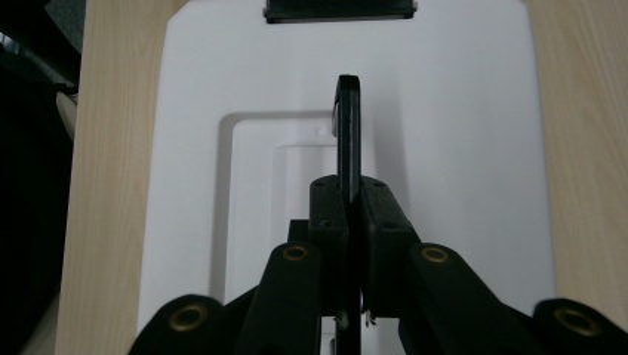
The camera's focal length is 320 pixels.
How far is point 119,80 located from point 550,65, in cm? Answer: around 42.2 cm
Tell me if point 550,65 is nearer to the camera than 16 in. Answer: yep
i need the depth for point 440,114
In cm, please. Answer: around 12.4 cm
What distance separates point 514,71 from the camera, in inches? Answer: around 4.8 in
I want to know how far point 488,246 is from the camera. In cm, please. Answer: around 11.0 cm
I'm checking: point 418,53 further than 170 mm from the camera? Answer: nope
